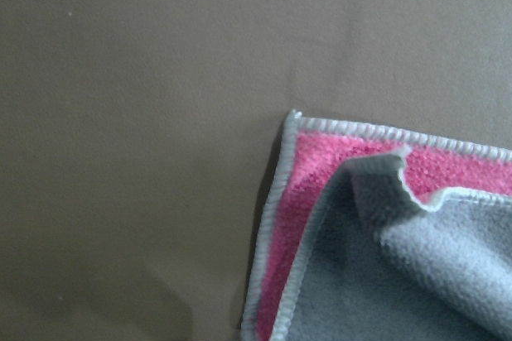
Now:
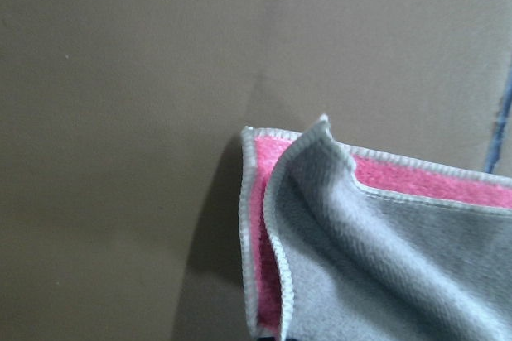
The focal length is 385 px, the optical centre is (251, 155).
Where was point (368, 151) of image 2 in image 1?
[448, 142]
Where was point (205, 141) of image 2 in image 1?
[243, 126]
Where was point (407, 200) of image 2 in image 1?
[497, 202]
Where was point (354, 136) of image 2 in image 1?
[430, 121]
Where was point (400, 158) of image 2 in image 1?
[488, 149]
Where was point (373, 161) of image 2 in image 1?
[454, 154]
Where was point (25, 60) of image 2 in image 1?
[17, 20]
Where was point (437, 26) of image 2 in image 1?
out of view
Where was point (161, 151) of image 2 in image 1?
[188, 137]
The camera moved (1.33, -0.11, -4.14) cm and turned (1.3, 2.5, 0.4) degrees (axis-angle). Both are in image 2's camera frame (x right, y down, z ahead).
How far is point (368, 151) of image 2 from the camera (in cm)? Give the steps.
Match in image 1: (448, 142)
Lens distortion: small
Without the rotation = (448, 142) rotated by (-1.3, -2.5, -0.4) degrees = (427, 150)
Shift in x = 427 − 368 = 59 px
Pixels from centre = 427 − 251 = 176 px
Depth = (focal length × move right − pixels from centre × move ahead) ÷ shift = (385 × 1.33 − 176 × (-4.14)) ÷ 59 = (512.05 − (-728.64)) ÷ 59 = 1240.69 ÷ 59 = 21.0 cm
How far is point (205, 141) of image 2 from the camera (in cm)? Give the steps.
Match in image 1: (243, 126)
Lens distortion: small
Without the rotation = (243, 126) rotated by (-1.3, -2.5, -0.4) degrees = (226, 135)
Shift in x = 226 − 205 = 21 px
Pixels from centre = 226 − 251 = -25 px
Depth = (focal length × move right − pixels from centre × move ahead) ÷ shift = (385 × 1.33 − (-25) × (-4.14)) ÷ 21 = (512.05 − 103.5) ÷ 21 = 408.55 ÷ 21 = 19.5 cm
